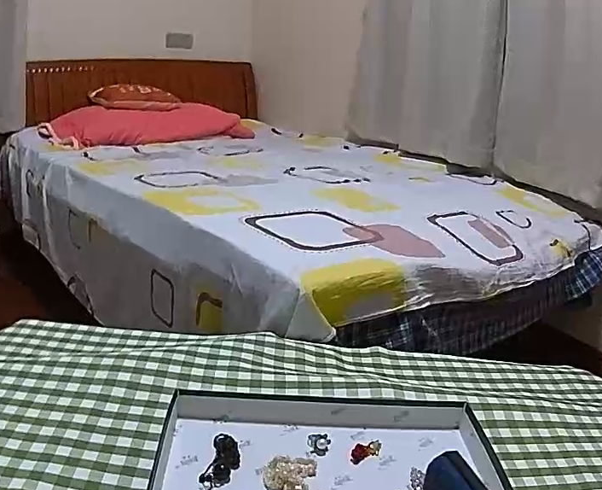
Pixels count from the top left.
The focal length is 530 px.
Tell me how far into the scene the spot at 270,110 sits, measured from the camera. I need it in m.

3.070 metres

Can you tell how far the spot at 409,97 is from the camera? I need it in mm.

2199 millimetres

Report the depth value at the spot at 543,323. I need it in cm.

192.8 centimetres

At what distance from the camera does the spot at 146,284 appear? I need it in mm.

1131 millimetres

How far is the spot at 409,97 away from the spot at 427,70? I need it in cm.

15.1 centimetres

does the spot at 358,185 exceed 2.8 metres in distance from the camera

No

